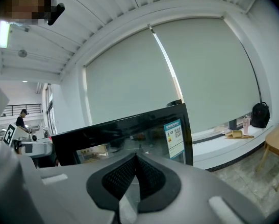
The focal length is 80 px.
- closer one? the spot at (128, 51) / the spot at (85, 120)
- The spot at (128, 51)
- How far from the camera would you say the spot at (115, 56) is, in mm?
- 1210 millimetres
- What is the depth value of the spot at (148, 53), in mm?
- 1033 millimetres
